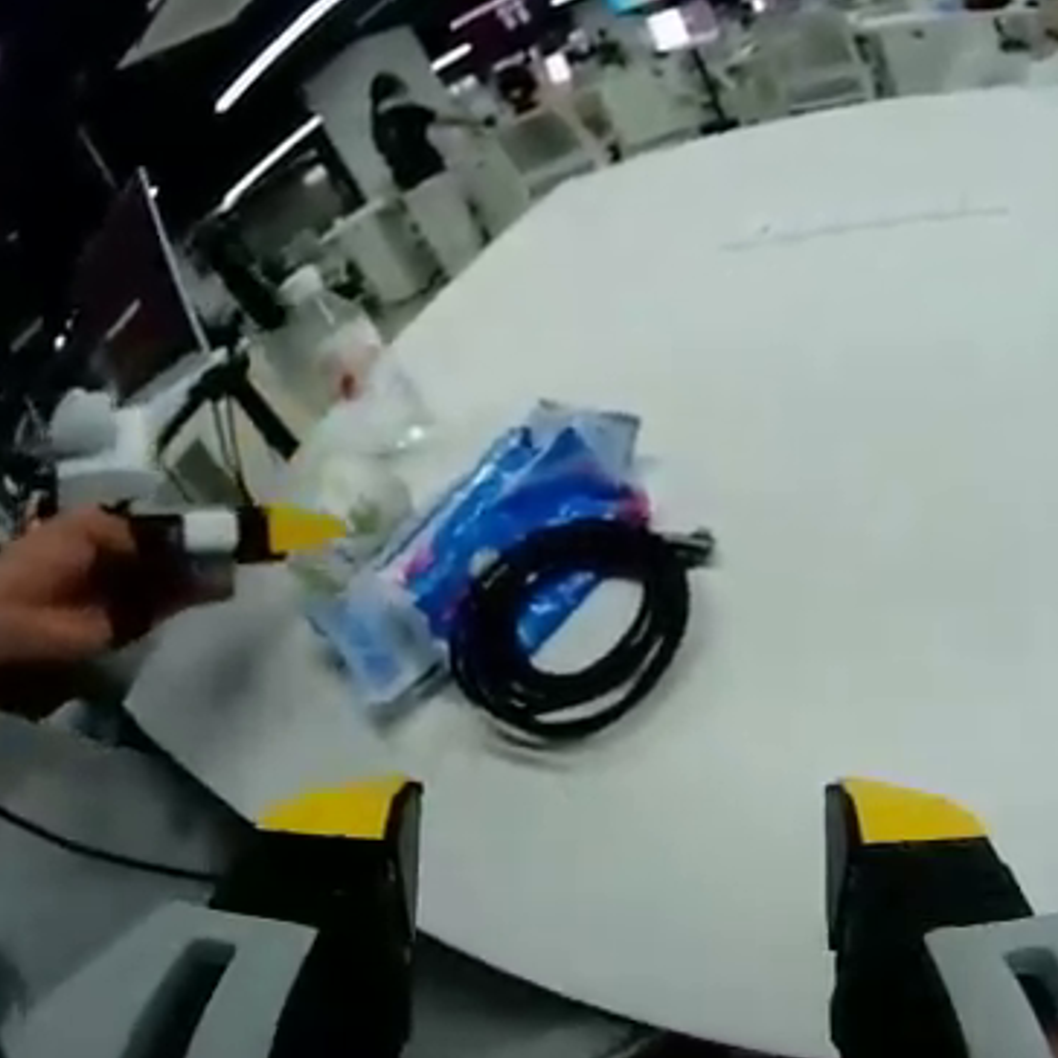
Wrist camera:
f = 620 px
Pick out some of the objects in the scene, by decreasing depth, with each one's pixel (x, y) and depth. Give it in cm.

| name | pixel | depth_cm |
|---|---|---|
| white office chair | [643, 114] | 408.4 |
| white office chair | [440, 213] | 329.6 |
| white office chair | [547, 146] | 272.1 |
| white office chair | [815, 59] | 235.7 |
| computer monitor | [135, 321] | 58.8 |
| clear plastic bottle | [382, 411] | 49.1 |
| blue plastic packet | [390, 626] | 32.0 |
| coiled black cable | [486, 661] | 26.7 |

